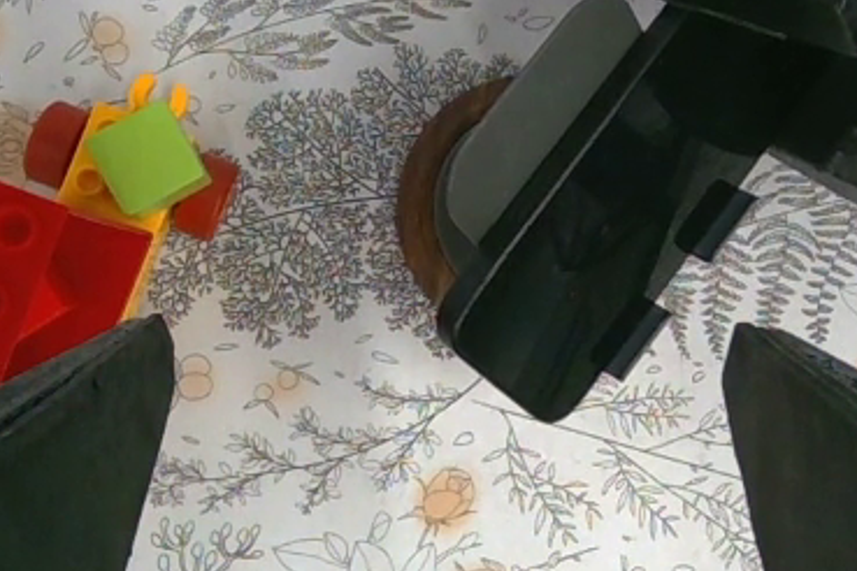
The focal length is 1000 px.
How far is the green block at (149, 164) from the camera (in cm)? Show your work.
Physical size ≈ 2.7 cm
Edges: (124, 116), (169, 202)
Size in the image = √((169 − 124)² + (202 − 116)²) = 97 px
Depth = focal length × physical size ÷ size in the image = 1000 × 2.7 ÷ 97 = 27.8 cm
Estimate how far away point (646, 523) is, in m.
0.350
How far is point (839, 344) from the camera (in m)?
0.365
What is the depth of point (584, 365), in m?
0.277
